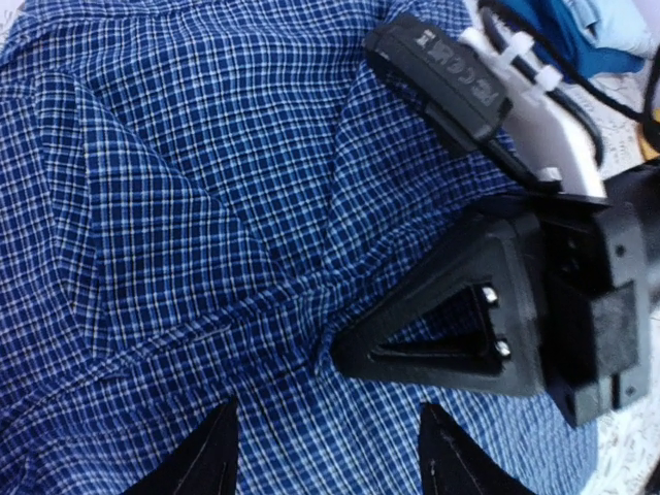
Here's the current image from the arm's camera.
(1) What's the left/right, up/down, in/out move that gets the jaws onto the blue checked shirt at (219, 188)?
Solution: Left by 4.2 centimeters, up by 5.0 centimeters, forward by 6.4 centimeters
